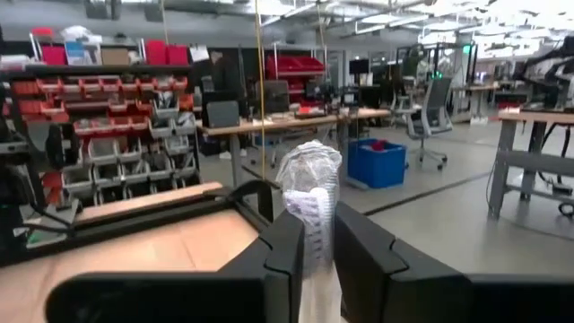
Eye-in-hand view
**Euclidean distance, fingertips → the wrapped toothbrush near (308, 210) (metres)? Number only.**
0.016

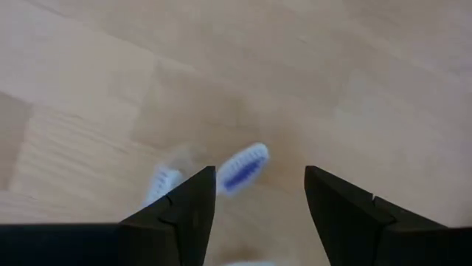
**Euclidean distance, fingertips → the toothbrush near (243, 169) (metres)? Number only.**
0.023

